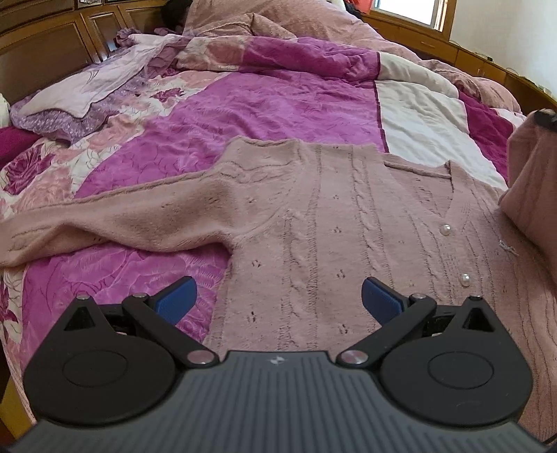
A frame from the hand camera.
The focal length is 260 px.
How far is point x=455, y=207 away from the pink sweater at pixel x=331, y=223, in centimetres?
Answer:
Estimated: 19.4 centimetres.
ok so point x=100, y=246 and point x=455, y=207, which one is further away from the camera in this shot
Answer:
That would be point x=455, y=207.
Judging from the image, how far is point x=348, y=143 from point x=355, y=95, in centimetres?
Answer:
About 27.3 centimetres.
